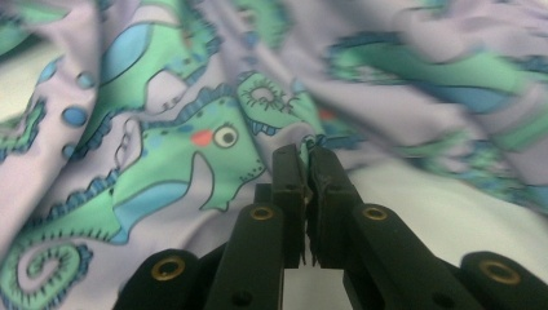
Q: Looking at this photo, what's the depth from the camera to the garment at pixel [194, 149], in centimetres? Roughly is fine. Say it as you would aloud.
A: Ten centimetres
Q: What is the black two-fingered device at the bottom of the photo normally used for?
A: Grasping and holding objects.
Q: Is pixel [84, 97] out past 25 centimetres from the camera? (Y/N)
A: N
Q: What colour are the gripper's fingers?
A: Black.
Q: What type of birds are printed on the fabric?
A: The fabric is printed with seahorses, not birds.
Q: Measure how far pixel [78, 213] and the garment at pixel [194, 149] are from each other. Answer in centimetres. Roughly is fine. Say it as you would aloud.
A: Four centimetres
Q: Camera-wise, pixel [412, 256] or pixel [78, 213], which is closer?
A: Pixel [412, 256]
